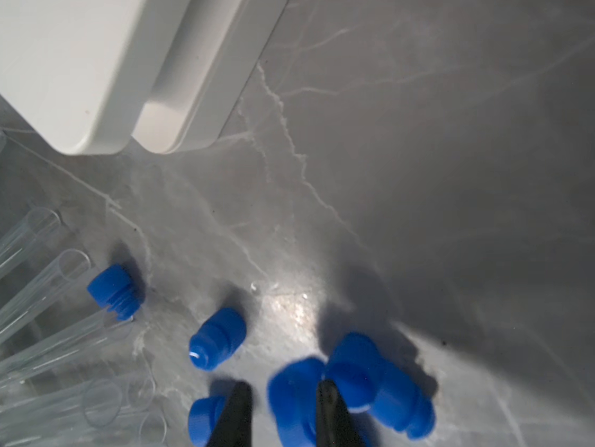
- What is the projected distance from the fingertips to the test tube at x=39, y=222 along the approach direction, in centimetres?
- 9.3 cm
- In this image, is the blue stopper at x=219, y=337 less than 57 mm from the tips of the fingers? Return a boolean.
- true
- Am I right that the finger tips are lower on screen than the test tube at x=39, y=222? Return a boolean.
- true
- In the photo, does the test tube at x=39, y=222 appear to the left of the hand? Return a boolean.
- true
